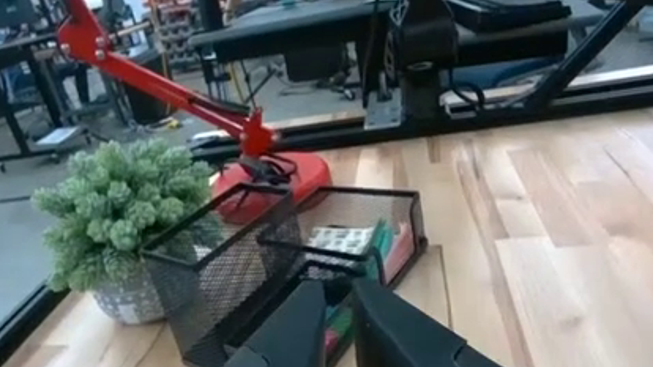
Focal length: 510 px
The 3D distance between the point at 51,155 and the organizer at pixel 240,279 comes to three thousand seven hundred ninety-eight millimetres.
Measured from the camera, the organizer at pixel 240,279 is three hundred forty millimetres away.
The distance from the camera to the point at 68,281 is three hundred seventy-two millimetres.
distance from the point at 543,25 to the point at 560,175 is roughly five hundred fifty-three millimetres
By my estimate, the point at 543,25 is one thousand one millimetres from the camera.
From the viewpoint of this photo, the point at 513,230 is four hundred sixty-nine millimetres away.
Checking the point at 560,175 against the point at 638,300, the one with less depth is the point at 638,300.
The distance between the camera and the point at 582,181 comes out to five hundred thirty-three millimetres.
